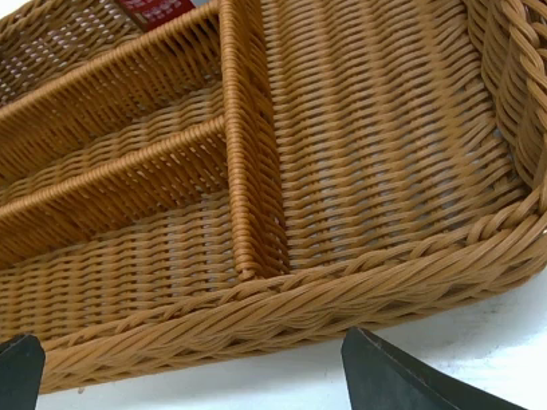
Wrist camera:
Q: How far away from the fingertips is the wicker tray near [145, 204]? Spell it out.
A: One hundred seventy-seven millimetres.
